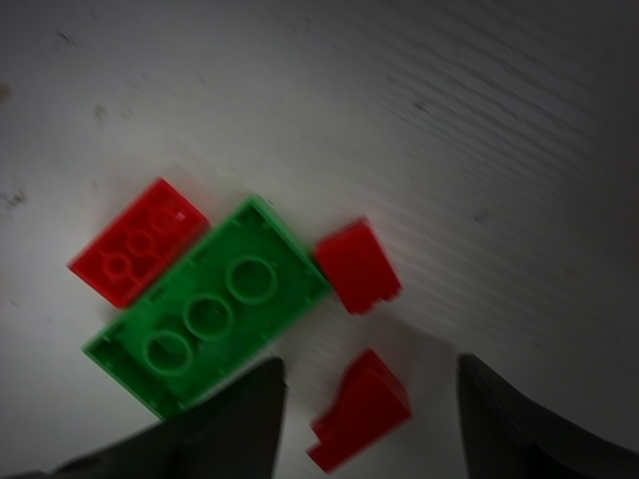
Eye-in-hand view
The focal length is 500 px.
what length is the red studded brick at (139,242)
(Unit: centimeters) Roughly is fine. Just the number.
3
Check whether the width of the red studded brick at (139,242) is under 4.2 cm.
Yes.
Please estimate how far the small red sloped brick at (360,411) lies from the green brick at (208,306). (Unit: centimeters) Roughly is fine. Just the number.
5
